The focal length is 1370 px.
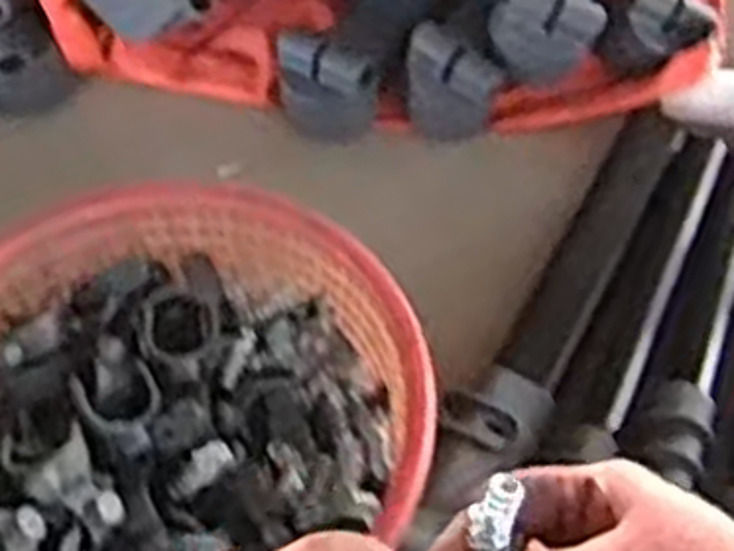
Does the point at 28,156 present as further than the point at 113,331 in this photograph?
Yes

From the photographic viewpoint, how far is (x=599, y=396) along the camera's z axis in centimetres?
79.6

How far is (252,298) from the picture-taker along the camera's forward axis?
0.83m

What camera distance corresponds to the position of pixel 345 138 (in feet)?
3.15

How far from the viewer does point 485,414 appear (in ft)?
2.60

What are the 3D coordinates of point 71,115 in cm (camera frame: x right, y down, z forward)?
(-20.4, -11.2, 100.5)

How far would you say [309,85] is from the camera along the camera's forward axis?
935 mm

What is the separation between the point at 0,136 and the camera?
1.00 meters

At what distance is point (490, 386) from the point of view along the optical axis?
0.81 metres

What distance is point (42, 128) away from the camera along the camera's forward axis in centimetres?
100.6

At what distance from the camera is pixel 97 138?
100.9 cm

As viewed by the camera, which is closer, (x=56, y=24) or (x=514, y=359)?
(x=514, y=359)

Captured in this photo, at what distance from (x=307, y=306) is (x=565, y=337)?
0.16 m

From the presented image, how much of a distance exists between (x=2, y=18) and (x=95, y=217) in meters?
0.19

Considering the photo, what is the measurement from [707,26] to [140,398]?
455 mm

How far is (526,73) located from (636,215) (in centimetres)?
12.6

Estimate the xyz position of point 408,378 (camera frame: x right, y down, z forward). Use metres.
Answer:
(0.024, 0.058, 0.771)

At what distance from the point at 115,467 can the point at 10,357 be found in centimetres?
9.0

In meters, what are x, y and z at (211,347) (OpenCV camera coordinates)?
(-0.087, 0.041, 0.800)

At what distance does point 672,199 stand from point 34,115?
45.0cm

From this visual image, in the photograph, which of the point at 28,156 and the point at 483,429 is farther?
the point at 28,156
